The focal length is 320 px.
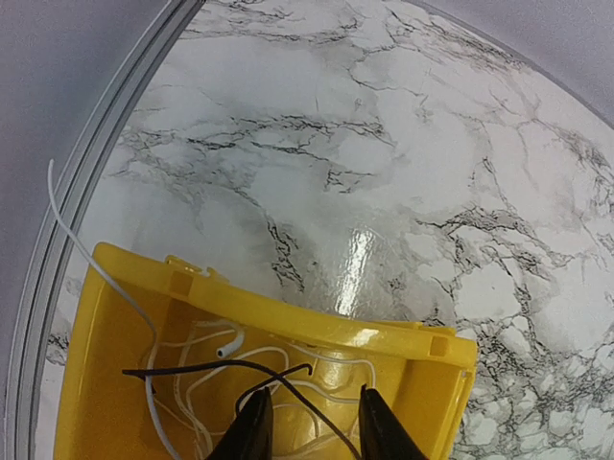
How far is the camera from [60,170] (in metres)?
0.201

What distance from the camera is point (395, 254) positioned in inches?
7.46

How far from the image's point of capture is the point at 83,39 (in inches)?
6.78

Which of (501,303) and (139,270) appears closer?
(139,270)

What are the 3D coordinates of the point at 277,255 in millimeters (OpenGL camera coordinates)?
(-20, -11, -179)

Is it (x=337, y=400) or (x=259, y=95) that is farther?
(x=259, y=95)

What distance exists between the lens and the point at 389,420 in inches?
2.81

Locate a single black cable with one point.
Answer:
(192, 368)

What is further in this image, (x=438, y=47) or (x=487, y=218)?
(x=438, y=47)

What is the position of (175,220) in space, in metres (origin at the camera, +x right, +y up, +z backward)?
(-0.079, 0.009, -0.175)

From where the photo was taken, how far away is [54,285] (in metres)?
0.167

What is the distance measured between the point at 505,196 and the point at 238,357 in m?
0.211

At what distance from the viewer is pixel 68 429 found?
0.079 metres

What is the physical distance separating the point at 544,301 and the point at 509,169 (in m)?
0.106

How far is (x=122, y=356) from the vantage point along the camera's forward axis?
11.3 cm

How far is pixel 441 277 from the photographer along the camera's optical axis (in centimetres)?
19.1

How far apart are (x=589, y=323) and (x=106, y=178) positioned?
38.8cm

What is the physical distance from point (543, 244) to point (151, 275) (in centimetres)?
25.9
